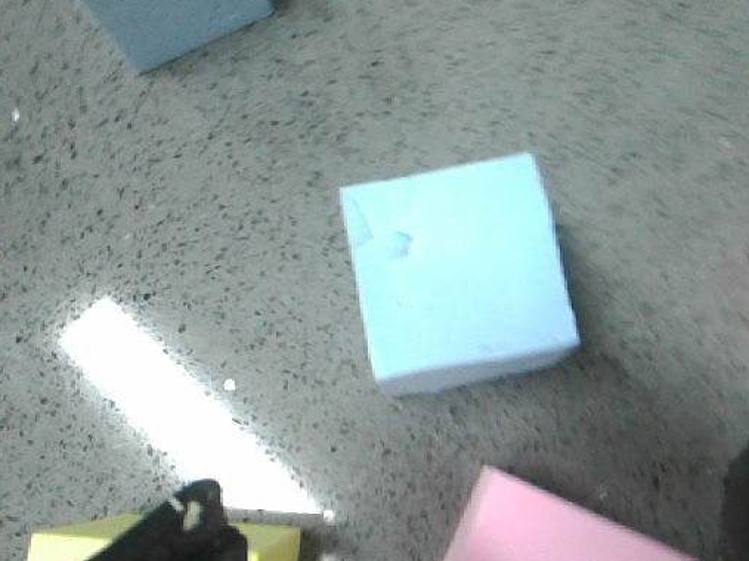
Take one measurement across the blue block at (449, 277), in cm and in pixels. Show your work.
Actual span ≈ 6.0 cm
Edge pixels: (359, 295), (558, 257)
Span in pixels = sqrt((558 - 359)^2 + (295 - 257)^2) = 203 px
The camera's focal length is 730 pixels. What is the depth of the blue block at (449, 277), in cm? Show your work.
Depth = focal length * actual span / span in pixels = 730 * 6.0 / 203 = 21.6 cm
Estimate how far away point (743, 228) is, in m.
0.285
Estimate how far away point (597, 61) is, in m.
0.295
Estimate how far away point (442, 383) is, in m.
0.245
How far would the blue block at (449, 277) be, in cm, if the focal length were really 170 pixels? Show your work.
Depth = focal length * actual span / span in pixels = 170 * 6.0 / 203 = 5.0 cm
